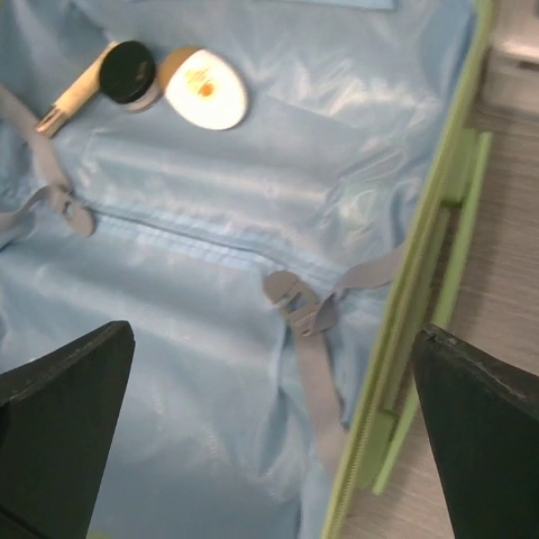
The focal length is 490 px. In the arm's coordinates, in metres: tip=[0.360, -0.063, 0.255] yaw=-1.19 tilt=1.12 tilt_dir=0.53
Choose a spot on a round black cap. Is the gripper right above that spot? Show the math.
Round black cap: pixel (127, 70)
Where the gripper would land: (352, 361)
Offset right in the image ≈ -0.206 m
Offset up in the image ≈ 0.276 m
Image right, in the arm's axes = (cos(yaw), sin(yaw)) = (cos(-1.19), sin(-1.19)) = (0.372, -0.928)
Image up, in the arm's axes = (-sin(yaw), cos(yaw)) = (0.928, 0.372)
Move = offset right × image right + offset up × image up = -0.206 × (0.372, -0.928) + 0.276 × (0.928, 0.372) = (0.179, 0.294) m
New position = tip + move = (0.360, -0.063) + (0.179, 0.294) = (0.539, 0.231) m
Length of the move = √(0.179² + 0.294²) = 0.344 m
Lined up (within 0.02 m)? 0.344 ≥ 0.02, so no
